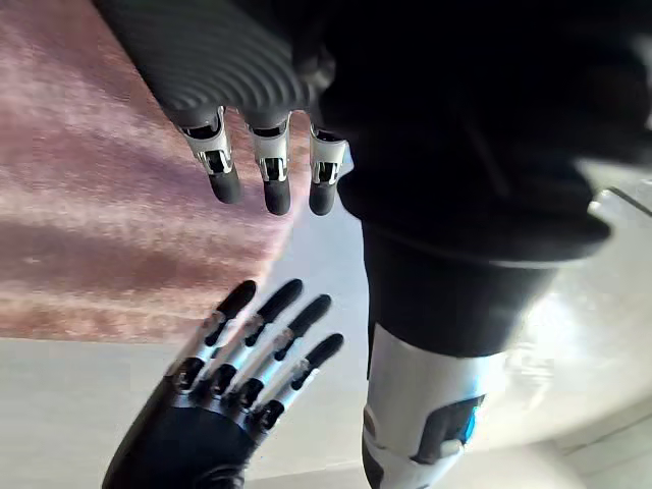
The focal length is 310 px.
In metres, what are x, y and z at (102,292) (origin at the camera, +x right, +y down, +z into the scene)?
(-0.196, 0.032, 0.259)

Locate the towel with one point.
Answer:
[103,224]

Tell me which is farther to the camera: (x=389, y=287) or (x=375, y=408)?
(x=375, y=408)

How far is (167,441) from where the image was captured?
160 mm

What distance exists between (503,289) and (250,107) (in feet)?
0.269

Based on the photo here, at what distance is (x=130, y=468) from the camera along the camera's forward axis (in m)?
0.151

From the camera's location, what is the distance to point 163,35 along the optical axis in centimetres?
6.9

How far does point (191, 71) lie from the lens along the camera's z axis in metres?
0.081

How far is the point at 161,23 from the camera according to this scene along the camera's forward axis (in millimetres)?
66

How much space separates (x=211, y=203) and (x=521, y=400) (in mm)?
972

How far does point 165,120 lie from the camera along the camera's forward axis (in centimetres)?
18.6

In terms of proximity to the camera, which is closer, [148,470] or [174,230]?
[148,470]

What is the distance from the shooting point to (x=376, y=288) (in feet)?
0.270

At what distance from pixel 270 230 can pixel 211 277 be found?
73 mm

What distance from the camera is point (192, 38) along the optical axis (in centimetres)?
6.9

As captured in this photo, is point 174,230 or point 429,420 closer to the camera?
point 429,420

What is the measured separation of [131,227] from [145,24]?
0.199 m

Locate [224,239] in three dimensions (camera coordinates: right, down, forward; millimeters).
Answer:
(-93, -12, 259)
